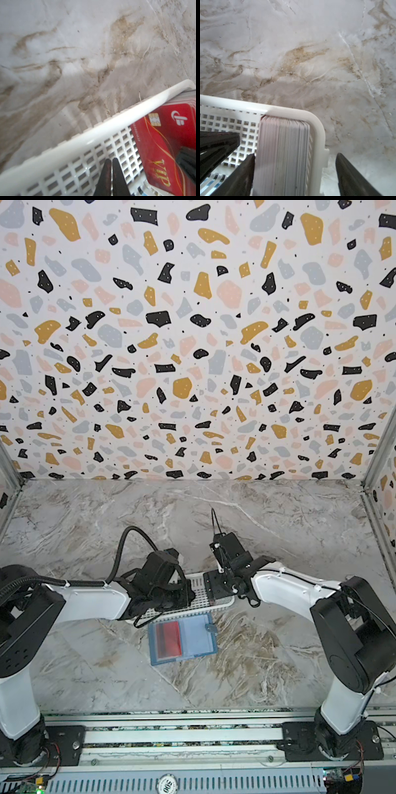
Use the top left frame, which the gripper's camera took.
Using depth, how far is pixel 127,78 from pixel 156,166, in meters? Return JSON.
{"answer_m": 0.086}
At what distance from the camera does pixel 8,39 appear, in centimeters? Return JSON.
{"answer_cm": 7.6}
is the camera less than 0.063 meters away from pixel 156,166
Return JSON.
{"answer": false}
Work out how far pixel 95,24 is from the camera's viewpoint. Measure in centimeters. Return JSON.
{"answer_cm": 10.2}
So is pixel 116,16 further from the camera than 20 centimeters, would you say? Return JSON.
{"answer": false}
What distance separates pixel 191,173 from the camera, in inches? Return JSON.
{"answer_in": 2.6}
